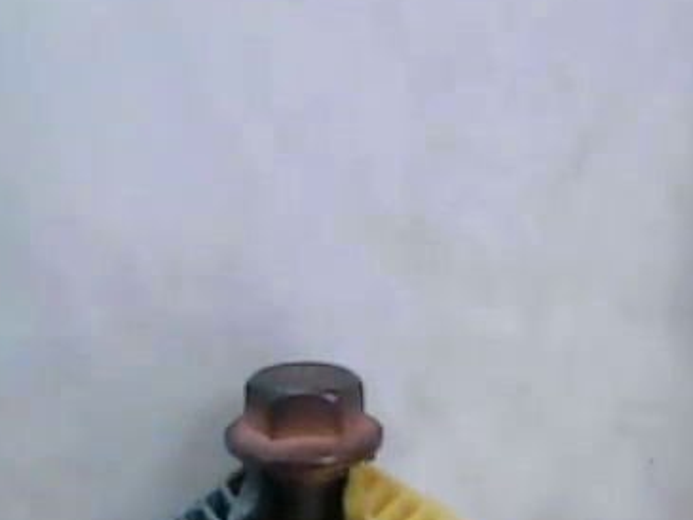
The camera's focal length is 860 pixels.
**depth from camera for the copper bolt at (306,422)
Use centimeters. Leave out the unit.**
11.2

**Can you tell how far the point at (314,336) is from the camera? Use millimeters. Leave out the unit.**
139

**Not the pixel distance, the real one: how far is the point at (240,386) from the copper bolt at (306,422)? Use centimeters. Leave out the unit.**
3.0

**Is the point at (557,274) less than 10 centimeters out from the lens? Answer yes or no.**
no

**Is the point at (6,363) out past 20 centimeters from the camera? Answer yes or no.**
no

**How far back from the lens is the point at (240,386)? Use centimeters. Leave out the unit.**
13.9

